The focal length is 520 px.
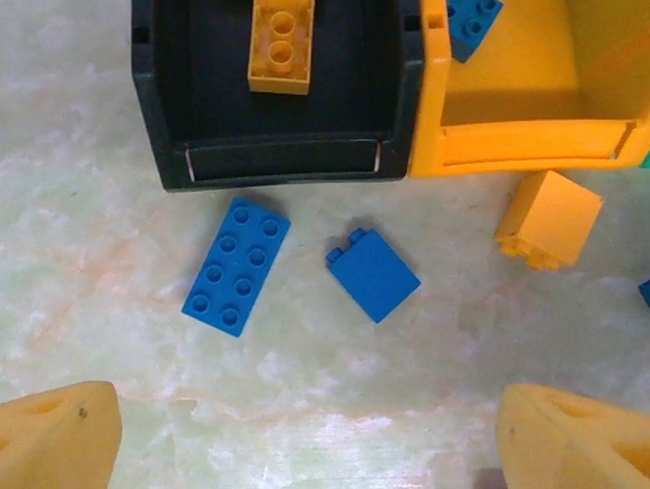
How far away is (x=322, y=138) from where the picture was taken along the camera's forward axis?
0.787 feet

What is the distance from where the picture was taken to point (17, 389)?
265 millimetres

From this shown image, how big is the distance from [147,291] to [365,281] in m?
0.116

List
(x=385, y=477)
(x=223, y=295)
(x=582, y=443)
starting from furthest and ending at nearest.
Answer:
(x=385, y=477)
(x=223, y=295)
(x=582, y=443)

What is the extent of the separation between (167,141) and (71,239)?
3.58 inches

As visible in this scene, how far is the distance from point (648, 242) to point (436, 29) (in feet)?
0.600

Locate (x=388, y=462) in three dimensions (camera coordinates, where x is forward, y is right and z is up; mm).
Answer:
(278, 33, -114)

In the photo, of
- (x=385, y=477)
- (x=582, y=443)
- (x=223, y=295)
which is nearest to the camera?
(x=582, y=443)

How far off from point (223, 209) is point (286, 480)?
5.73 inches

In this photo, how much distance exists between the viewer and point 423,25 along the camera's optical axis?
0.211 m

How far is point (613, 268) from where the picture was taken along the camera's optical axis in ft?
0.966

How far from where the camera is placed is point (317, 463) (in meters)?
0.275

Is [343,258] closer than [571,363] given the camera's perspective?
Yes

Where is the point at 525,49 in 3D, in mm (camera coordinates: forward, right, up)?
(295, 116, 112)

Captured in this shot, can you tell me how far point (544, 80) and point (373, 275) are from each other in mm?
150

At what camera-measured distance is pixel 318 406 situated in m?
0.277

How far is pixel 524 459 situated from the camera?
0.287 feet

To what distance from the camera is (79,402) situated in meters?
0.080

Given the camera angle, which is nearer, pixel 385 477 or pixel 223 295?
pixel 223 295

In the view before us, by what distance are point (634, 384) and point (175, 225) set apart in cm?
26.5

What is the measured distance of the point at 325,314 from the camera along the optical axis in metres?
0.280

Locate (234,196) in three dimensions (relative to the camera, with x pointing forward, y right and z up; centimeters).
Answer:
(28.0, -5.0, 2.6)

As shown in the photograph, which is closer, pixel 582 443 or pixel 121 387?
pixel 582 443
